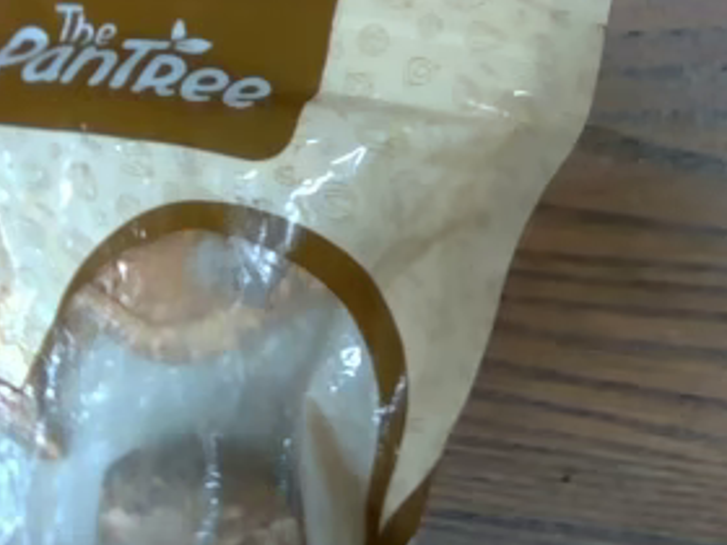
> Is distance camera to the point at (585, 9) smaller than 10 centimetres? True or false?
false
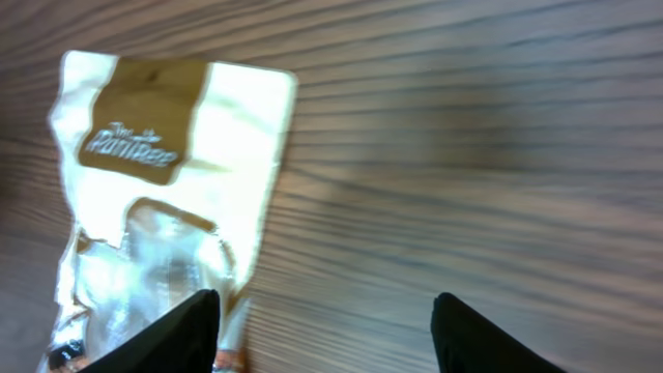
> Is distance camera to the point at (223, 337) smaller than 13 centimetres? True or false?
false
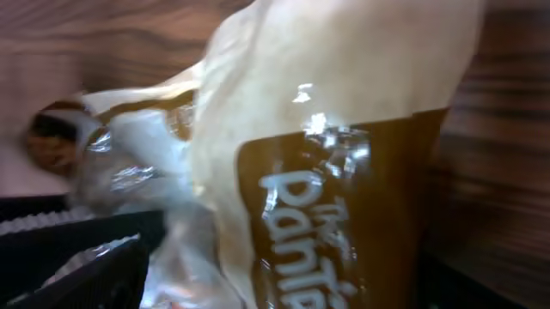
> Is distance camera to the point at (70, 48) smaller than 9 centimetres? True or false?
false
